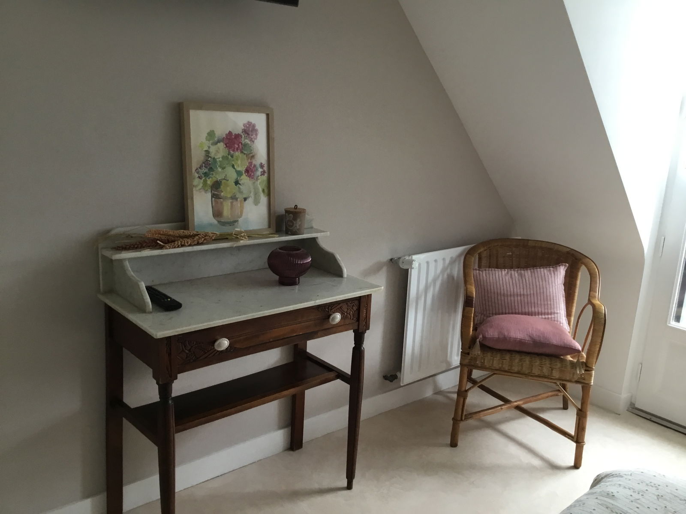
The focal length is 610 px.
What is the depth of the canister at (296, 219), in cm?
219.5
